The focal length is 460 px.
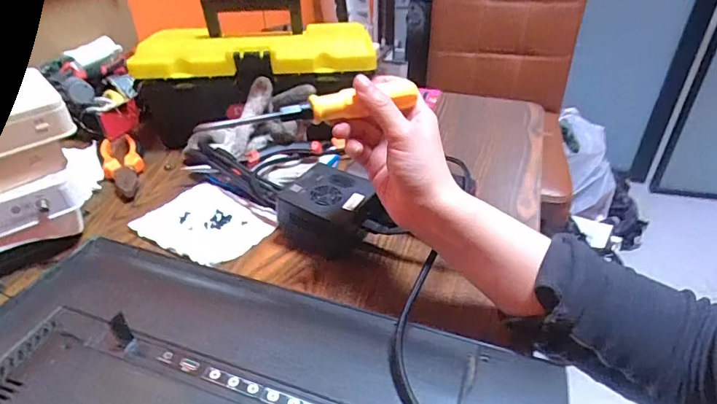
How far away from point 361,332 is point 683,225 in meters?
1.589

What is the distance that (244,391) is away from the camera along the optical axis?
0.281m

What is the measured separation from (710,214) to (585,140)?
0.582 metres

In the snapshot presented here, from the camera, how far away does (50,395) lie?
254 millimetres

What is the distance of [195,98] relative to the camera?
0.567m

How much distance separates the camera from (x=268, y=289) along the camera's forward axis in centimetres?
38.4

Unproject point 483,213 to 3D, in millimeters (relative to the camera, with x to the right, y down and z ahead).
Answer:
(88, 8, 324)

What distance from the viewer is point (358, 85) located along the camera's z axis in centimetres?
32.0

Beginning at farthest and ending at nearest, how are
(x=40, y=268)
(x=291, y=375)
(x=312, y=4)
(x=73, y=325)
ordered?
(x=312, y=4) > (x=40, y=268) > (x=73, y=325) > (x=291, y=375)

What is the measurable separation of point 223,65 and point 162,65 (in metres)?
0.070

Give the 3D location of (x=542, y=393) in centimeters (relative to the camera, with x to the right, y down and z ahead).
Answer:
(11.4, 11.9, 28.5)

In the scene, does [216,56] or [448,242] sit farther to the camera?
[216,56]

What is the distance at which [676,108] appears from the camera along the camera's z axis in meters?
1.645

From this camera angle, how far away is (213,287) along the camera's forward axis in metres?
0.376

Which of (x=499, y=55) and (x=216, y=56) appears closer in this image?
(x=216, y=56)

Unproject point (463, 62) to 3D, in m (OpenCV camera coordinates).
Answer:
(0.269, -0.359, 1.183)

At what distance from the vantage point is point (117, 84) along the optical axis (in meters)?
0.642

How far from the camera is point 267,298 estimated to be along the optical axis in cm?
36.7

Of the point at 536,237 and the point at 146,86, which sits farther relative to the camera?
the point at 146,86

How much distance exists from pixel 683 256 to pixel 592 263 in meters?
1.453

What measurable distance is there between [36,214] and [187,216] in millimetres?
132

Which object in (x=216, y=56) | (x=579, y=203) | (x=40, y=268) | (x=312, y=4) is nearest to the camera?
(x=40, y=268)

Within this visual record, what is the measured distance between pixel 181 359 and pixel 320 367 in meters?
0.090
